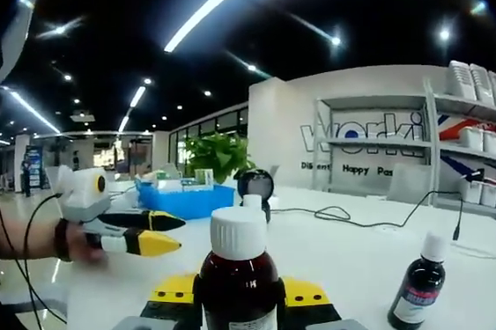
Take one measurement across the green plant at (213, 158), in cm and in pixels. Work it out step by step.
Real size ≈ 28.0 cm
Endpoints: (187, 163), (247, 152)
Size in pixels = sqrt((247 - 187)^2 + (163 - 152)^2) = 61 px
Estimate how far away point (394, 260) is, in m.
0.23
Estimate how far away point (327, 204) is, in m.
0.69
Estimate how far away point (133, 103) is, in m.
4.03
